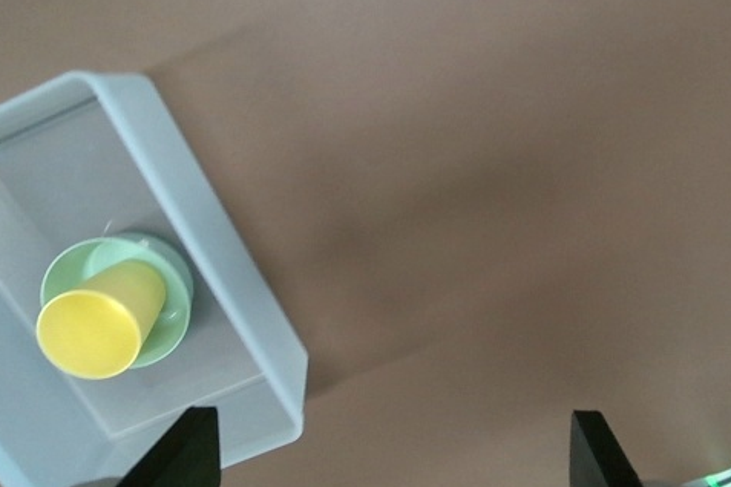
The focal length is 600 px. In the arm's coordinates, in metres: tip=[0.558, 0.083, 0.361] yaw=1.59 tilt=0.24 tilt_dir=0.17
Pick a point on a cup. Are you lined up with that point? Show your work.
Cup: at (91, 330)
Going straight down, the gripper lands at: (406, 131)
Error right in the picture ≈ -0.249 m
Error up in the picture ≈ -0.129 m
Picture right, in the arm's axes = (cos(yaw), sin(yaw)) = (cos(1.59), sin(1.59)) = (-0.019, 1.000)
Picture up, in the arm's axes = (-sin(yaw), cos(yaw)) = (-1.000, -0.019)
Move = error right * picture right + error up * picture up = -0.249 * (-0.019, 1.000) + (-0.129) * (-1.000, -0.019) = (0.134, -0.247) m
Target = tip + move = (0.558, 0.083) + (0.134, -0.247) = (0.692, -0.164) m
Distance to move = sqrt(0.134^2 + (-0.247)^2) = 0.281 m
Lined up (within 0.02 m)? 0.281 >= 0.02, so no
